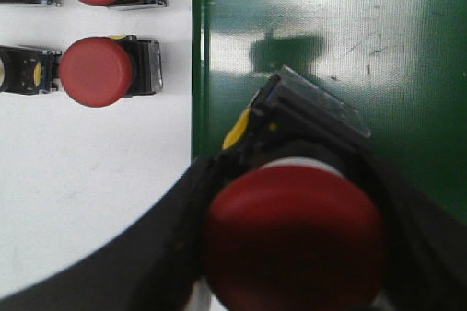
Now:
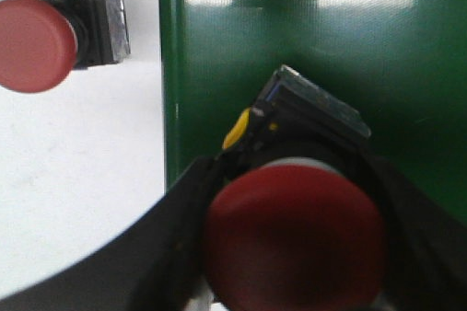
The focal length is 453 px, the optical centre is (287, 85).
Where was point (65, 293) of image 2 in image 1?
on the gripper
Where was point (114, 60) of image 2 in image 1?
[152, 91]
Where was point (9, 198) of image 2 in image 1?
[55, 210]
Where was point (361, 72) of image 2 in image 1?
[339, 91]
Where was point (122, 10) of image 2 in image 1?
[159, 54]
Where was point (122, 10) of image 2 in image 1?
[158, 54]
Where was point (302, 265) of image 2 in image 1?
moved
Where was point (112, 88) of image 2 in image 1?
[147, 116]
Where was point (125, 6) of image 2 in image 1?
[161, 51]
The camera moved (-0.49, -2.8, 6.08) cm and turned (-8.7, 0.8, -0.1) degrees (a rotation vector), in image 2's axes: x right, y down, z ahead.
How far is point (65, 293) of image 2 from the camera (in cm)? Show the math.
In image 1: it moves with the camera, so can't triangulate
Depth by eye ≈ 5.6 cm
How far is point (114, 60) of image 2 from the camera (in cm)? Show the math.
In image 1: (152, 91)
Lens distortion: small
Corrected for the turn = (152, 91) rotated by (8.7, -0.8, 0.1) degrees = (144, 21)
Shift in y = 21 − 60 = -39 px
Pixels from centre = 21 − 85 = -64 px
Depth = (focal length × move down − pixels from centre × move ahead) / shift = (453 × (-2.8) − (-64) × 6.08) / (-39) = (-1268.4 − (-389.12)) / (-39) = -879.28 / (-39) = 22.5 cm
